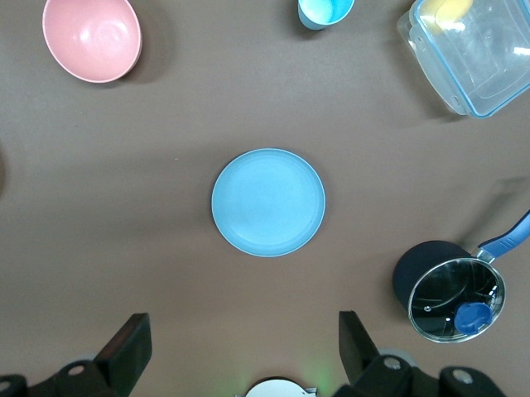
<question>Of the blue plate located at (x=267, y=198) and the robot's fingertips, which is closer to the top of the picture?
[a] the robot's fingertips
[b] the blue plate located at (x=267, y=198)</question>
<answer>[b]</answer>
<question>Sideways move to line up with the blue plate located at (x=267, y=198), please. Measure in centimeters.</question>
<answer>1.6 cm right.</answer>
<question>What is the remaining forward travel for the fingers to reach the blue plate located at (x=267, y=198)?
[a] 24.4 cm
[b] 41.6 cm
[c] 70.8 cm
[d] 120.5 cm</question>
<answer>[b]</answer>
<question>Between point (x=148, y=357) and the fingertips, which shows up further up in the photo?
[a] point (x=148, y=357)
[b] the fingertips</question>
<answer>[b]</answer>
